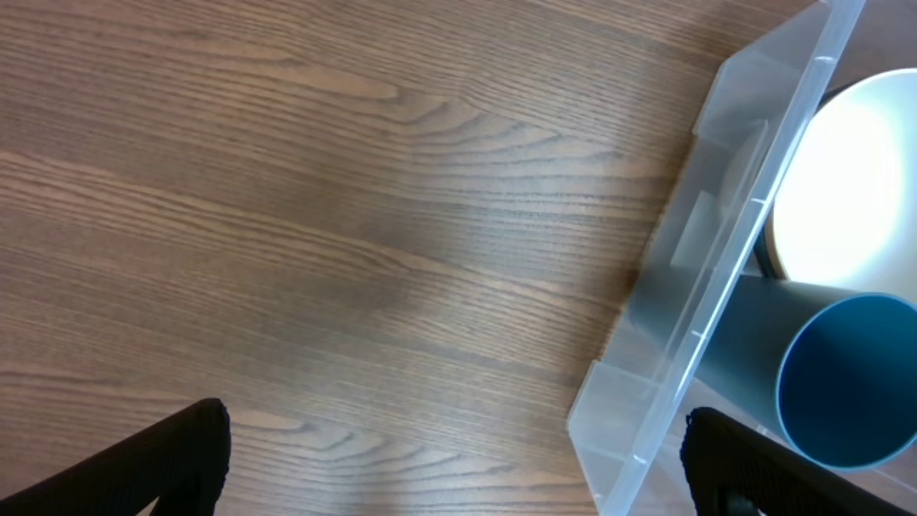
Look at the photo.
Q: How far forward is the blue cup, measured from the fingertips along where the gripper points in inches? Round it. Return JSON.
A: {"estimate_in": 5}
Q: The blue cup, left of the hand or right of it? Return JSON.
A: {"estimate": "right"}
